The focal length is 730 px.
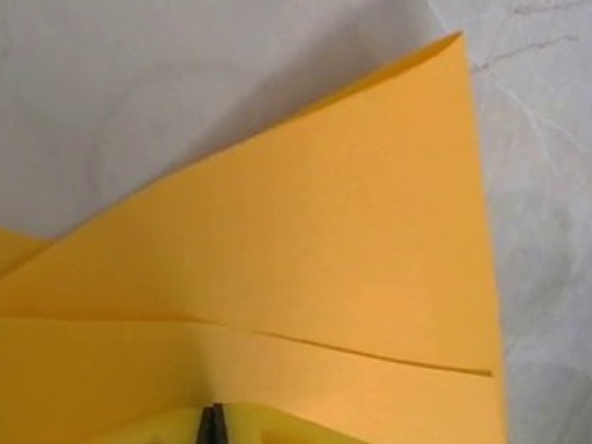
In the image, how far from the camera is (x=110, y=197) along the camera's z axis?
0.076 metres

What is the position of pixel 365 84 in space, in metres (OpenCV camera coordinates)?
(0.009, -0.018, 0.096)

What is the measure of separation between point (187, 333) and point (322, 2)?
0.144 feet

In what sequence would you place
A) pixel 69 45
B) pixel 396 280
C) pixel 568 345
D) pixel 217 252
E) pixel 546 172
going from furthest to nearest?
pixel 568 345
pixel 546 172
pixel 396 280
pixel 217 252
pixel 69 45

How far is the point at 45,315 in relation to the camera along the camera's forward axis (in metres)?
0.075

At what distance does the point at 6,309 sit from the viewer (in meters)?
0.072

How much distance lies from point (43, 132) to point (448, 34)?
0.206 ft

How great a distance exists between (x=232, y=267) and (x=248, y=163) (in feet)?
0.044

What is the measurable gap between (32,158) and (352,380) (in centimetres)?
6.3

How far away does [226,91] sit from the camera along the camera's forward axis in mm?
83

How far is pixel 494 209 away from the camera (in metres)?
0.127

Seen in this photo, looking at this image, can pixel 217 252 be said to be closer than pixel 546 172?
Yes

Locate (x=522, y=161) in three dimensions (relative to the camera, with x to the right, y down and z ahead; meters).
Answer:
(0.038, -0.010, 0.128)

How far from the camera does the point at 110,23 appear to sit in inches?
2.77

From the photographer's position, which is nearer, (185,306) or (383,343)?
(185,306)

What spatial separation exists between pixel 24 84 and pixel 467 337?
0.293ft

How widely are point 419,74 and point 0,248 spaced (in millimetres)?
60

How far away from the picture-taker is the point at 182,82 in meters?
0.078

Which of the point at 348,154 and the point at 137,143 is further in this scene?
the point at 348,154

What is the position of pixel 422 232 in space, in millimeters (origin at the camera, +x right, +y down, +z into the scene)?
(19, 1, 113)

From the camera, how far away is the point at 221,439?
0.079m

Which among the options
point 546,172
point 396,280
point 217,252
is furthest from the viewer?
point 546,172

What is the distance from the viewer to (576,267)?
152mm
